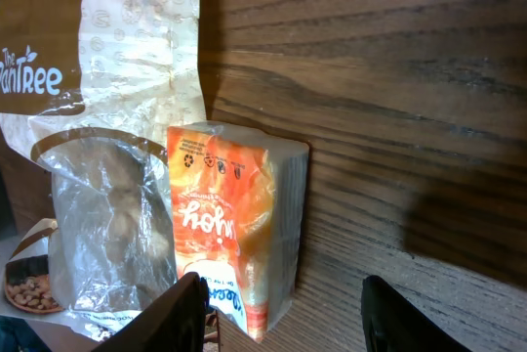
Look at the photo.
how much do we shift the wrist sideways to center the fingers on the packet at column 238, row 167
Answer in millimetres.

Left by 17 millimetres.

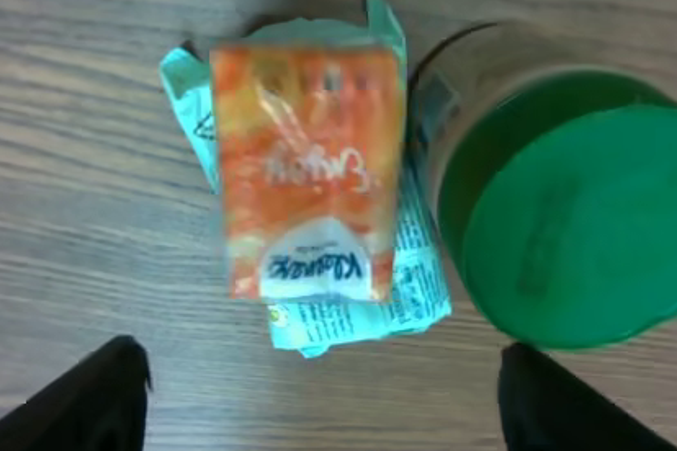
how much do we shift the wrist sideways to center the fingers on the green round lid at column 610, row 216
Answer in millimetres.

Right by 61 millimetres.

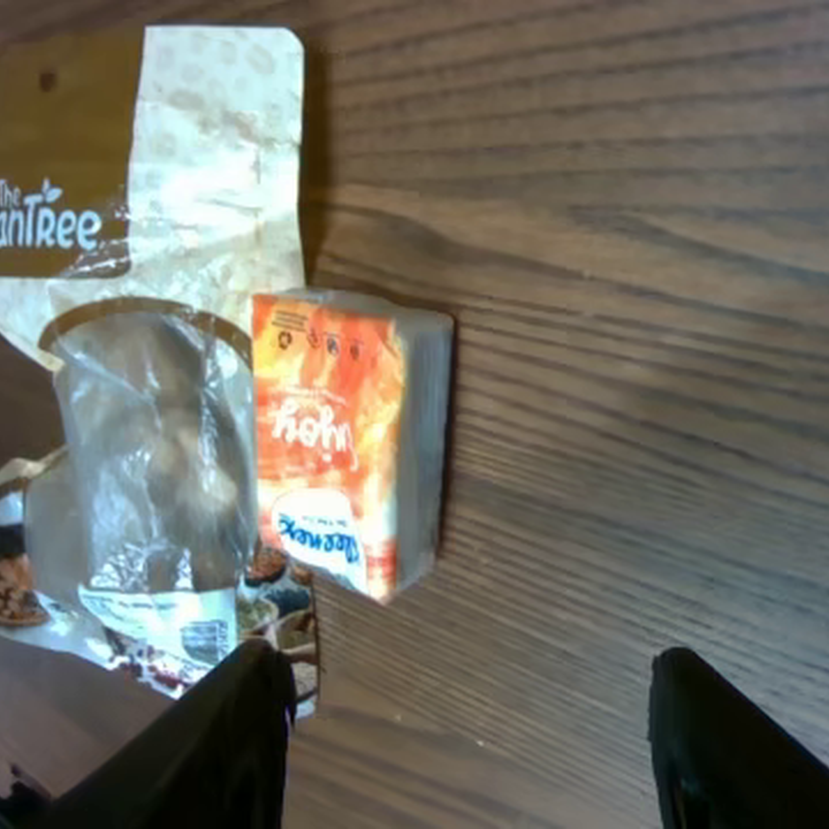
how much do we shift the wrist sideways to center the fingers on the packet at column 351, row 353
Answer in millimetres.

Left by 33 millimetres.

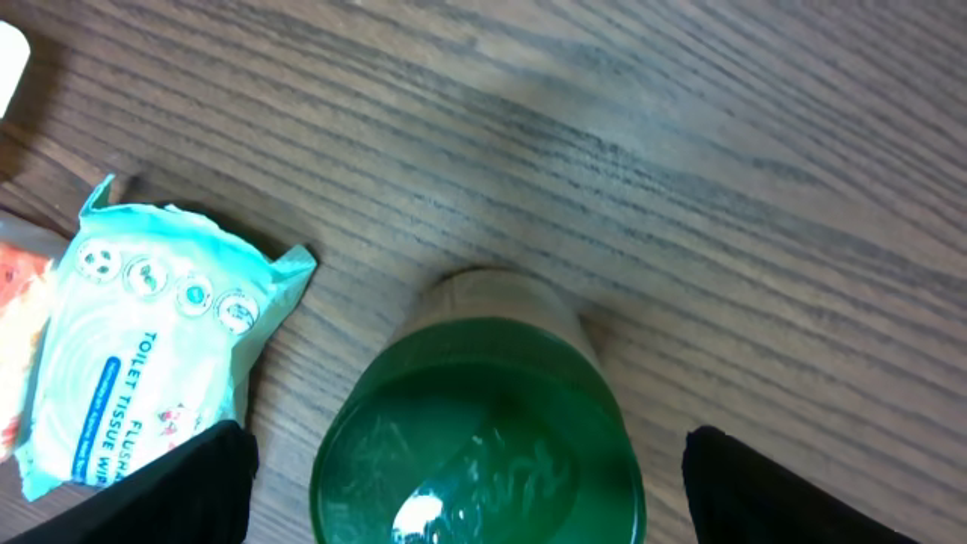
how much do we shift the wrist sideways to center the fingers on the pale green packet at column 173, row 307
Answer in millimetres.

Left by 97 millimetres.

